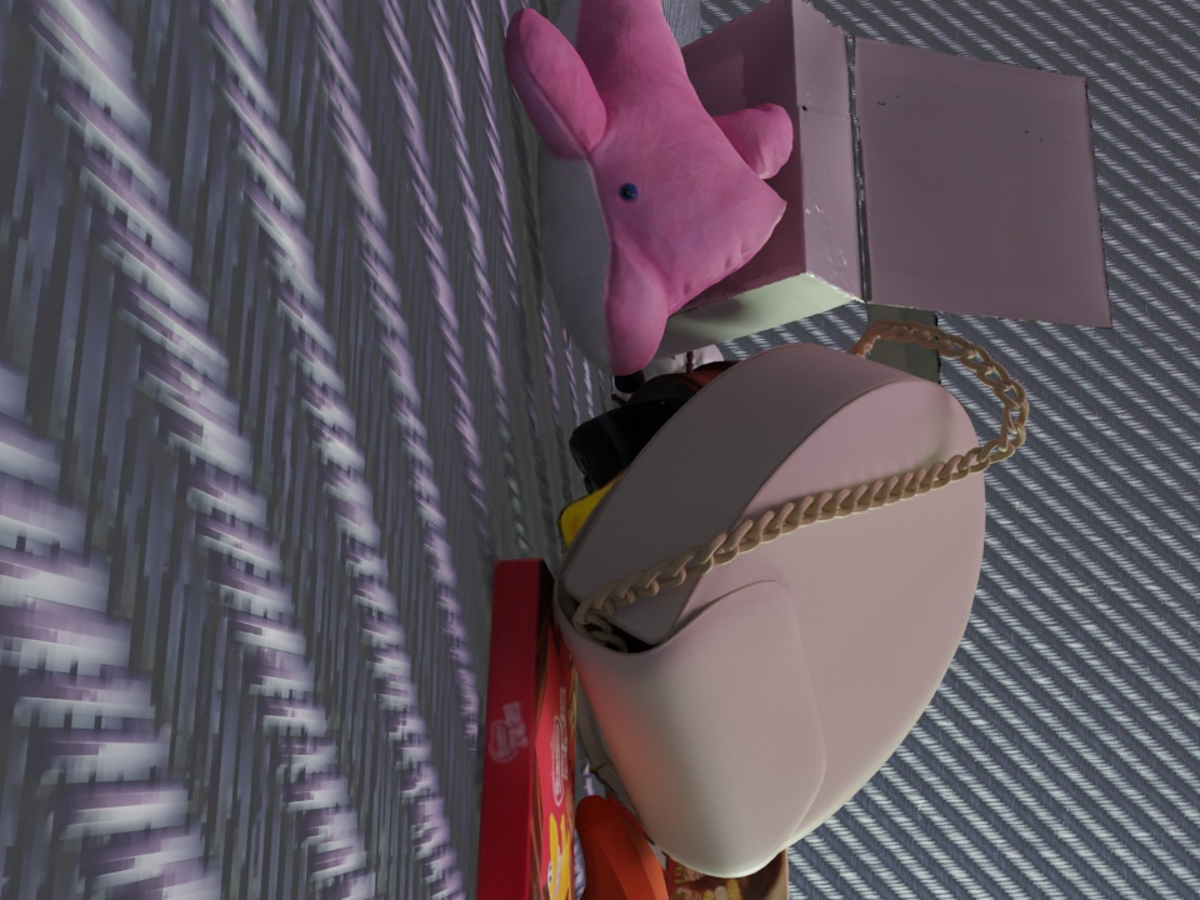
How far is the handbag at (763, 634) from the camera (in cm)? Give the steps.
Endpoints: (991, 356), (618, 789)
Physical size ~ 24.8 cm
Size in the image = sqrt((991 - 618)**2 + (789 - 356)**2) = 572 px
Focal length ~ 1150 px
Depth = focal length * physical size / size in the image = 1150 * 24.8 / 572 = 49.9 cm
